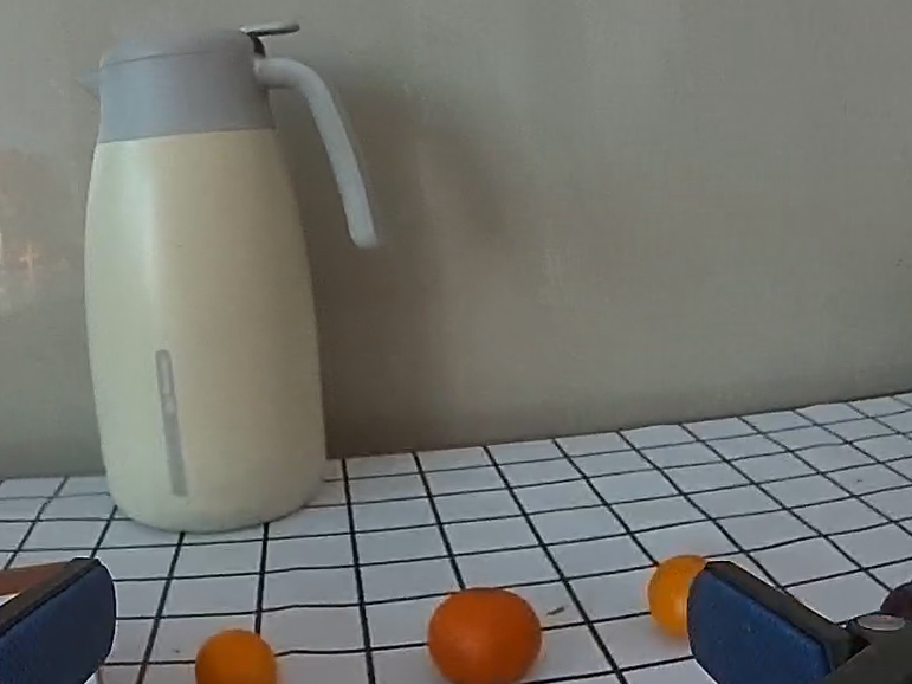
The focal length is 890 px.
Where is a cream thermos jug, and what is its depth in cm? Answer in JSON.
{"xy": [206, 296], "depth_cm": 45.6}
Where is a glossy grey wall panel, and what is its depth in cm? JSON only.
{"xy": [641, 71], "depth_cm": 59.7}
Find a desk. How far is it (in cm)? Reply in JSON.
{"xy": [819, 485], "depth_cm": 48.1}
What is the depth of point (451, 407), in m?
0.63
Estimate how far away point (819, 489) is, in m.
0.48
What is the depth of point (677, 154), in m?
0.61
